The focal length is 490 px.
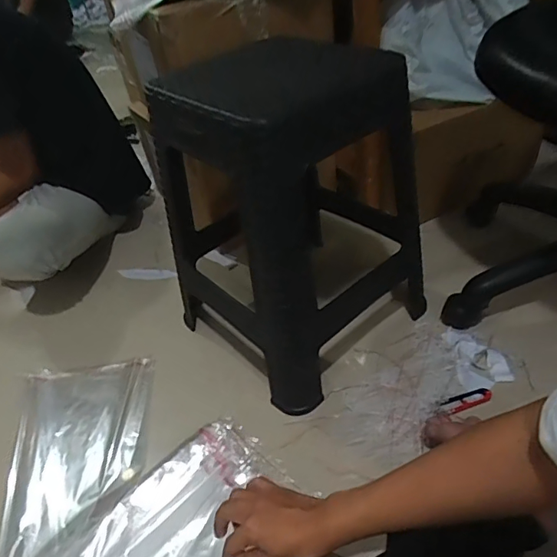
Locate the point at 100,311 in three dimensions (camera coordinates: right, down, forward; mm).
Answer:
(-387, 73, 1058)

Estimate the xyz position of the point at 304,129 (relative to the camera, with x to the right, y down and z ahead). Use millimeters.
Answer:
(42, -246, 800)

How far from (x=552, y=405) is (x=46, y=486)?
0.709m

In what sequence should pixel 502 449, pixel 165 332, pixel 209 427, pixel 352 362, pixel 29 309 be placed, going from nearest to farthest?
pixel 502 449
pixel 209 427
pixel 352 362
pixel 165 332
pixel 29 309

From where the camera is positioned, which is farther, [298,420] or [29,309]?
[29,309]

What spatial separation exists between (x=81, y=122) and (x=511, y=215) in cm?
97.4

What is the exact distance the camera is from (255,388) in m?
0.828

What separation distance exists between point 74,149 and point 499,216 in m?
0.971

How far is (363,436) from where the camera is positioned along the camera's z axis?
733 millimetres

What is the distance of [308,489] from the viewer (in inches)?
26.98

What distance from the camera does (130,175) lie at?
123.2 centimetres

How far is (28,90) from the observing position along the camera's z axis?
1.105 meters

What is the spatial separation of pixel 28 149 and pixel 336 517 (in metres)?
1.036

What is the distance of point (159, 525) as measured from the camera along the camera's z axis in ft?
2.190

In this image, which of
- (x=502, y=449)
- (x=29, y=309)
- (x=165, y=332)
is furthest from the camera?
(x=29, y=309)

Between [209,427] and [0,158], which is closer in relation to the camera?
[209,427]

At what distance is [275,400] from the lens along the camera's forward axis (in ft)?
2.584

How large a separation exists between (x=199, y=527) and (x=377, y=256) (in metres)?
0.621

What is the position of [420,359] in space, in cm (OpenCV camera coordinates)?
(24.2, 13.8, 82.8)

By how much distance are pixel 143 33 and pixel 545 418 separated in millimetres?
888

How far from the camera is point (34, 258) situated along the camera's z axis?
34.51 inches

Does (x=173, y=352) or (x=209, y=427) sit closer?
(x=209, y=427)

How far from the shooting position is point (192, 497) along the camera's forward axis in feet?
2.278
